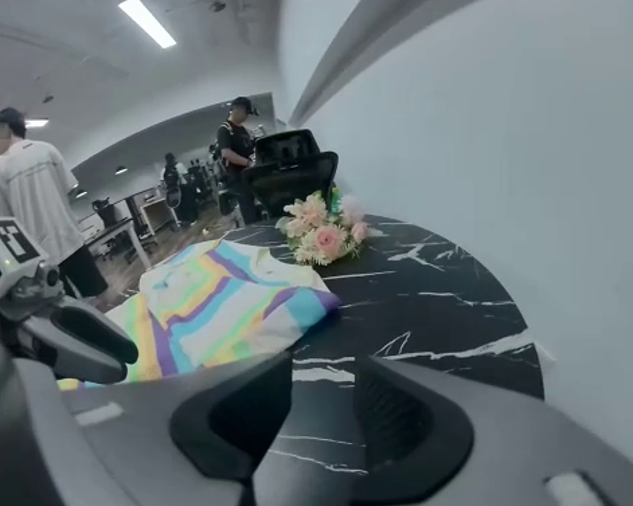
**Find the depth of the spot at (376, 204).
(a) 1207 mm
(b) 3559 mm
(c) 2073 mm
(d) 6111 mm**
(a) 1207 mm

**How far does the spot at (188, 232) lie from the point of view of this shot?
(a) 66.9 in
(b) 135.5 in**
(b) 135.5 in

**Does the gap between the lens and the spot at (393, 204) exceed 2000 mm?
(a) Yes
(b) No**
(b) No

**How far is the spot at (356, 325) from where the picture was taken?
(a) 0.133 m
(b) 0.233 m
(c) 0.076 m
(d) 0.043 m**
(b) 0.233 m

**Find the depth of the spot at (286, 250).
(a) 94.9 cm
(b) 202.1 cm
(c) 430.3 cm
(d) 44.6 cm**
(d) 44.6 cm

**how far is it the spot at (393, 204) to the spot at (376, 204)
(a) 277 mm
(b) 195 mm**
(b) 195 mm

